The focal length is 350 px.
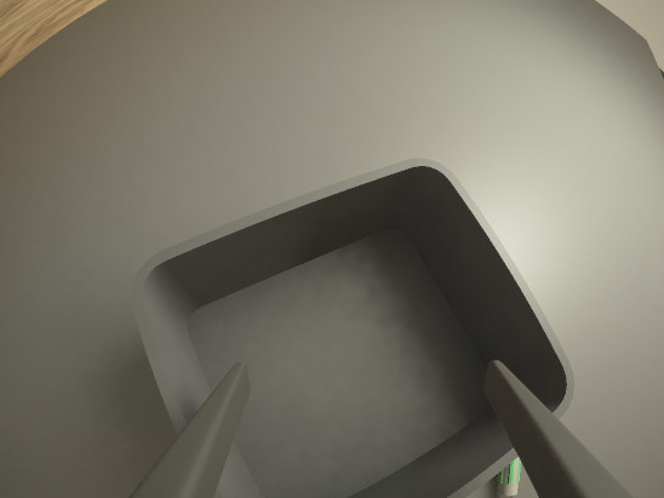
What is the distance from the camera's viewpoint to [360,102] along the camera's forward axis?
25.4 centimetres

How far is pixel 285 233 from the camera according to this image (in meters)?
0.147

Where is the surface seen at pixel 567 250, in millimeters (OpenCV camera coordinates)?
(174, 0, 218)

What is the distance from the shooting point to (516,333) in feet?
0.458

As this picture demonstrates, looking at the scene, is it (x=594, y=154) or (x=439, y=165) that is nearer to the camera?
(x=439, y=165)

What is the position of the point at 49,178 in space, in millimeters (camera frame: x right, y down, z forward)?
(-212, -54, 199)

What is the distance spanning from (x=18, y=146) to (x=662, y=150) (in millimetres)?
741

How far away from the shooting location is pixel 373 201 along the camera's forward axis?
6.37 inches

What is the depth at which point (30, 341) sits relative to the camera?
0.151 metres

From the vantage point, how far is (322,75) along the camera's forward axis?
0.264m

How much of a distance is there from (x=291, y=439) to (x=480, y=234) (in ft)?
0.423

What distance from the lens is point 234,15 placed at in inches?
11.85

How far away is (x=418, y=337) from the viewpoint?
0.584ft

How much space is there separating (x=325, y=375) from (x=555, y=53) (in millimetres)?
497

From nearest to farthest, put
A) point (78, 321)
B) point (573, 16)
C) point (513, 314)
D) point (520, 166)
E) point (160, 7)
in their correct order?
point (513, 314) → point (78, 321) → point (520, 166) → point (160, 7) → point (573, 16)

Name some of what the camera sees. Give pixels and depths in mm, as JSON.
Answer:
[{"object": "screwdriver", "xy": [507, 492], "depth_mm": 136}, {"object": "bin", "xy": [350, 355], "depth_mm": 170}]

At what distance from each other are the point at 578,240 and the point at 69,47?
0.537 metres

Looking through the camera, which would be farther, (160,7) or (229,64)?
(160,7)
